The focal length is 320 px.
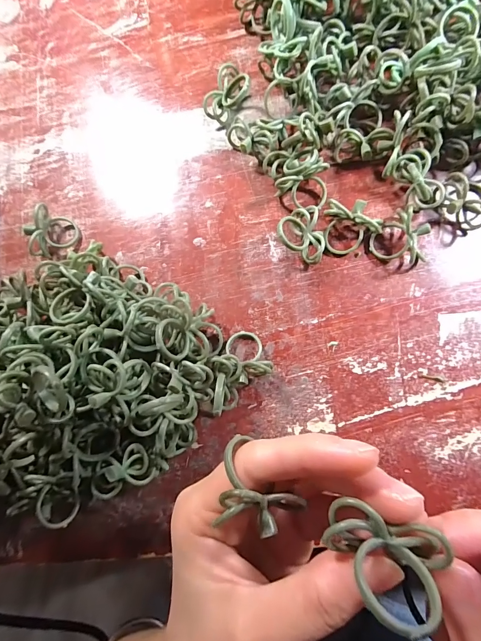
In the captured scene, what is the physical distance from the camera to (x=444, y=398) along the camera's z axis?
18.9cm

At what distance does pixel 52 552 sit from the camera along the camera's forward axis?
196 mm

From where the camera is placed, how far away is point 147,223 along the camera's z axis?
0.221m

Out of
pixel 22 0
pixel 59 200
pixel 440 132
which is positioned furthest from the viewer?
pixel 22 0

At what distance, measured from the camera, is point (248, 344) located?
0.204 metres

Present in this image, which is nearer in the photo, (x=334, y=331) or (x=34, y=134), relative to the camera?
(x=334, y=331)

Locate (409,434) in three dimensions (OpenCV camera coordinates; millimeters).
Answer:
(98, 67, 189)

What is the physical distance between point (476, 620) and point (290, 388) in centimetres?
12.0

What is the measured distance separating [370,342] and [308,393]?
49 millimetres

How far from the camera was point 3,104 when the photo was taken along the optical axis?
24.4 cm

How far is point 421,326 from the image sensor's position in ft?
0.642

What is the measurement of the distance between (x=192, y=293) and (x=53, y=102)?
182 millimetres

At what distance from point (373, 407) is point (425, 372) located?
0.122 ft

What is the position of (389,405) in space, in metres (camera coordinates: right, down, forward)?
(0.088, 0.050, 0.191)

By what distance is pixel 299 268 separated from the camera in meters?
0.207

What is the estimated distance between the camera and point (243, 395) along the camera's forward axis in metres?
0.200

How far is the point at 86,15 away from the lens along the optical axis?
0.247 m

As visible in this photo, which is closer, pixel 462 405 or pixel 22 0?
pixel 462 405

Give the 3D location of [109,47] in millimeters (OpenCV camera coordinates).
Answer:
(-98, -205, 243)

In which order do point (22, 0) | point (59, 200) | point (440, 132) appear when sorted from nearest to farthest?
point (440, 132) → point (59, 200) → point (22, 0)

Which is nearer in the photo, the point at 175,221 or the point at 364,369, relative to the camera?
the point at 364,369

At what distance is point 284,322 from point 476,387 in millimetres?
117

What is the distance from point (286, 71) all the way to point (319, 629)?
27.8 centimetres
